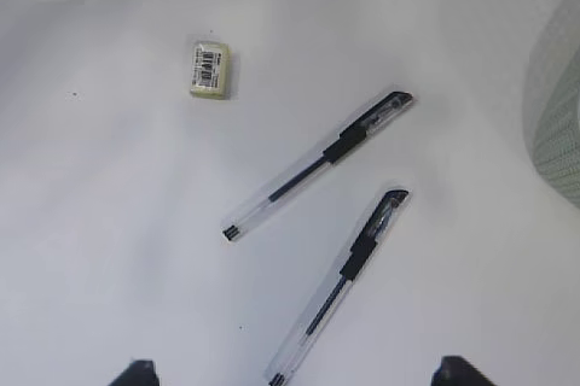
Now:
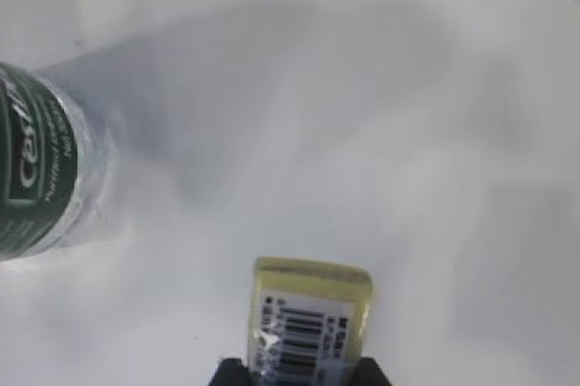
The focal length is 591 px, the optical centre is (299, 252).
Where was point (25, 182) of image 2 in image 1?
out of view
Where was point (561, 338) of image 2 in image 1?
[325, 77]
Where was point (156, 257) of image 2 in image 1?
[117, 0]
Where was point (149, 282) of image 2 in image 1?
[110, 13]
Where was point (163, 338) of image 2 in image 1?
[112, 44]
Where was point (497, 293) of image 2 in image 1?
[295, 49]
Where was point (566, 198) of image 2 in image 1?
[336, 5]
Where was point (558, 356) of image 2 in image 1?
[323, 87]
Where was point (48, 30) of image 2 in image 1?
out of view
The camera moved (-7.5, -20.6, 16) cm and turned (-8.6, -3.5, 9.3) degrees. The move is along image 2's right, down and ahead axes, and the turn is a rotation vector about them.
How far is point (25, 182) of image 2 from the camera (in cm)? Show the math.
Match in image 1: out of view, so can't triangulate
Depth ≈ 15.5 cm
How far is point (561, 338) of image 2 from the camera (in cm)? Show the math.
Match in image 1: (325, 77)
Lens distortion: small
With the camera's turn undone = (325, 77) rotated by (8.6, 3.5, -9.3) degrees = (326, -30)
Parallax in y = -30 − 338 = -368 px
Pixels from centre = -30 − 252 = -282 px
Depth = (focal length × move down − pixels from centre × move ahead) ÷ parallax = (591 × (-20.6) − (-282) × 16) ÷ (-368) = (-12174.6 − (-4512)) ÷ (-368) = -7662.6 ÷ (-368) = 20.8 cm
